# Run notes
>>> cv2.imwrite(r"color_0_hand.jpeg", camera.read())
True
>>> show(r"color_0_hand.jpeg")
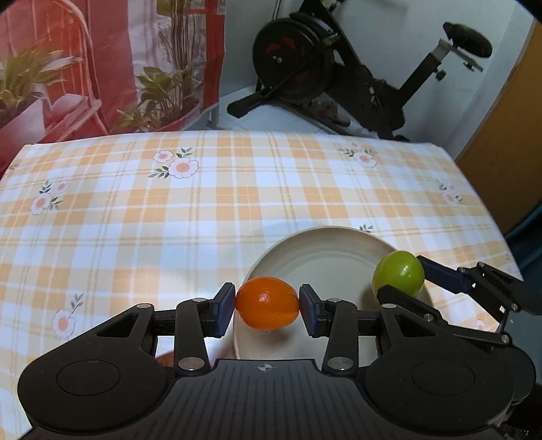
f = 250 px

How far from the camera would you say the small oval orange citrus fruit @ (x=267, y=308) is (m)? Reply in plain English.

It's 0.146 metres away.

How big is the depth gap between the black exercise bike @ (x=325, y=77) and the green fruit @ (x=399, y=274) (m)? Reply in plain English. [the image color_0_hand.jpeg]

Depth difference is 0.828 metres.

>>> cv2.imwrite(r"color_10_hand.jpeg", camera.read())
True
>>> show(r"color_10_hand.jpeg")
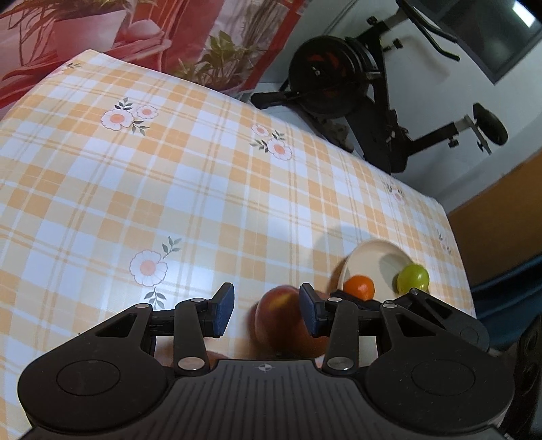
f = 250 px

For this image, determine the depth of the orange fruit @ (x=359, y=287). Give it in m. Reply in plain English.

0.235 metres or so.

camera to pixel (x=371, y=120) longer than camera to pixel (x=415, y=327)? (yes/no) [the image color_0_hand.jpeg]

Yes.

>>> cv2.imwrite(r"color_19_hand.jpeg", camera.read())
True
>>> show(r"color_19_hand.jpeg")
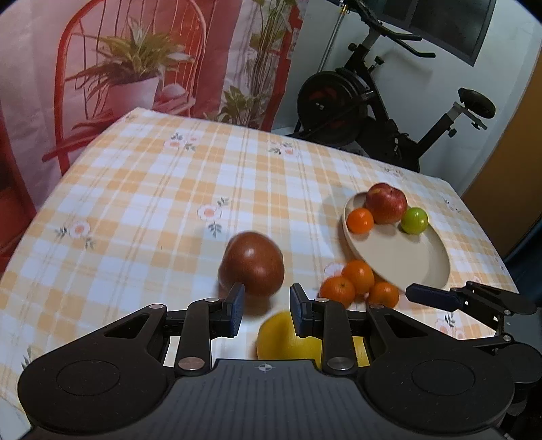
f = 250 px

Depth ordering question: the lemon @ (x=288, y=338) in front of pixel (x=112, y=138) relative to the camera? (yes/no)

Yes.

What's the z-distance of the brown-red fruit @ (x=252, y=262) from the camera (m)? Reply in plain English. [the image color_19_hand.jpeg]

0.205 metres.

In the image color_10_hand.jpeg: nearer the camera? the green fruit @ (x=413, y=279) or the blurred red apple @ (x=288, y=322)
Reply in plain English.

The blurred red apple is closest.

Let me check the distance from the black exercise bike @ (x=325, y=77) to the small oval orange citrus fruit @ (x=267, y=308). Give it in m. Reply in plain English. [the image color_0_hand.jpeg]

Somewhere around 1.168 metres.

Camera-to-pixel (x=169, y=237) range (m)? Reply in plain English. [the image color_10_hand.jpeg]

Estimated at 0.205 metres.

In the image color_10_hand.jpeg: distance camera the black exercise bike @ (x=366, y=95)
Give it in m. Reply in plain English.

Somewhere near 1.054 metres.

